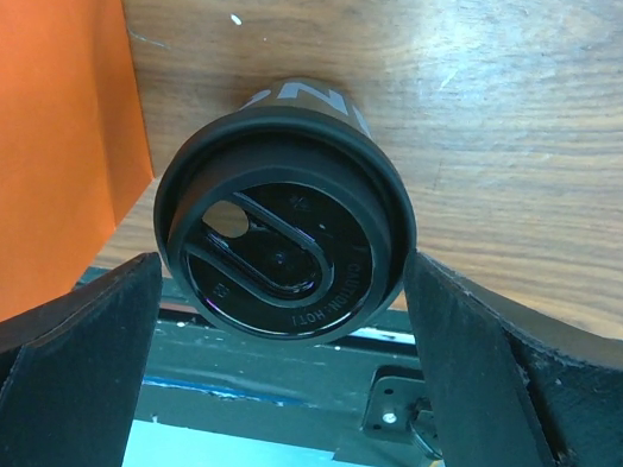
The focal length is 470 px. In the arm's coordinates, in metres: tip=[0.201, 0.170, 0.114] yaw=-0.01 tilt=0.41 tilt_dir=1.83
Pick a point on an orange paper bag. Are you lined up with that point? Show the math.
Orange paper bag: at (23, 165)
Spot straight below the gripper: (280, 259)
Error right in the picture ≈ -0.088 m
Error up in the picture ≈ 0.024 m
Picture right, in the arm's axes = (cos(yaw), sin(yaw)) = (cos(-0.01), sin(-0.01)) = (1.000, -0.010)
Picture up, in the arm's axes = (-sin(yaw), cos(yaw)) = (0.010, 1.000)
Move = error right × picture right + error up × picture up = -0.088 × (1.000, -0.010) + 0.024 × (0.010, 1.000) = (-0.088, 0.025) m
Goal = tip + move = (0.201, 0.170) + (-0.088, 0.025) = (0.113, 0.195) m
Length of the move = √((-0.088)² + 0.025²) = 0.091 m
Lined up (within 0.02 m)? 0.091 ≥ 0.02, so no
